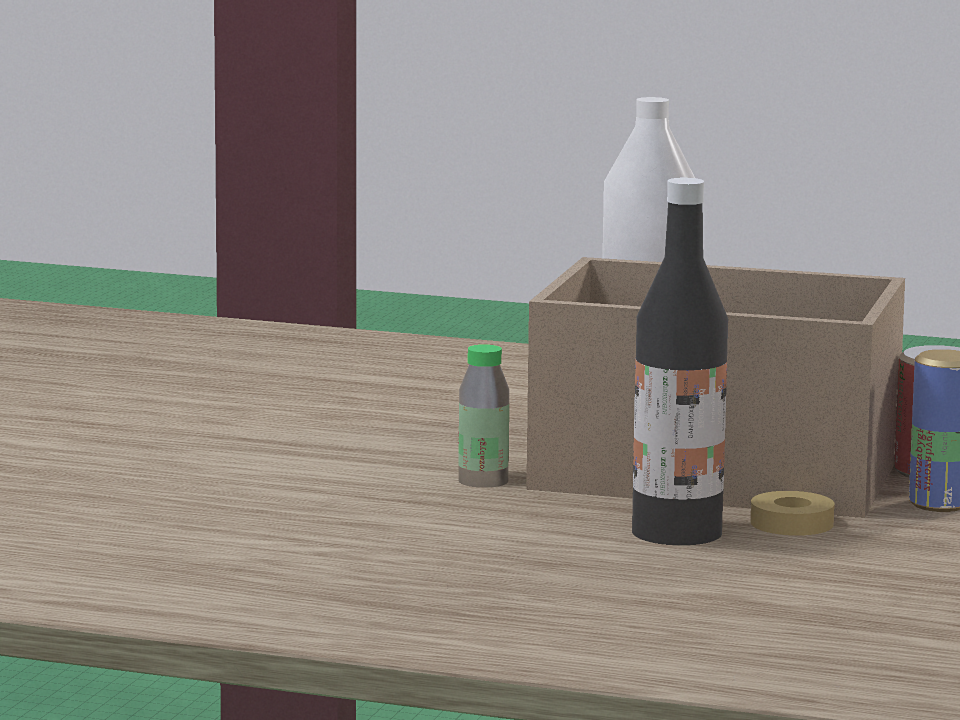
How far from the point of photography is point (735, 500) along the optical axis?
9.155 ft

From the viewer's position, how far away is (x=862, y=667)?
2.381 meters

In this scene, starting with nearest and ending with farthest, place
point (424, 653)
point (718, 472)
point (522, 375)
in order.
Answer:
point (424, 653)
point (718, 472)
point (522, 375)

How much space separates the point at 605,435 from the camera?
2.808m

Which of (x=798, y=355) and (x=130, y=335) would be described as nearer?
(x=798, y=355)

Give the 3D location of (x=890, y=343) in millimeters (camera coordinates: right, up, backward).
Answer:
(363, 15, -2844)

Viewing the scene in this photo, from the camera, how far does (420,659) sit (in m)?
2.388

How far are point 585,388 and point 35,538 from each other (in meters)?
0.494

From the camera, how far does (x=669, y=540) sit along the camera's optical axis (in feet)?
8.788

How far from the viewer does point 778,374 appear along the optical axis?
2.755m

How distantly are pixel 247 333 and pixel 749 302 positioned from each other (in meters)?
0.685

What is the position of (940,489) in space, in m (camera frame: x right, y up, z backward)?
(0.397, -0.112, -2.775)

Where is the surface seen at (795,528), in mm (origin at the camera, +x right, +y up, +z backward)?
(266, -142, -2709)

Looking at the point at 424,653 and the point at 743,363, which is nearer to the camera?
the point at 424,653

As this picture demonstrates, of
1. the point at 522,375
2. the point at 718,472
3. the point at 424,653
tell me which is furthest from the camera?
the point at 522,375

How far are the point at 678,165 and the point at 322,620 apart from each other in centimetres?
70.9

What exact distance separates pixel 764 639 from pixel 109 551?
0.562 metres

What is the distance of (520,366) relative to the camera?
328.6cm

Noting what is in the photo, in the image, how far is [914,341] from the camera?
7.392 meters

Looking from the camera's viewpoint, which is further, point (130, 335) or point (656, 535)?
point (130, 335)

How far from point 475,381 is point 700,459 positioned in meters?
0.256

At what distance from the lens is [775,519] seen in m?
2.711

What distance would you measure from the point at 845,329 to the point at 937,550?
0.673 feet
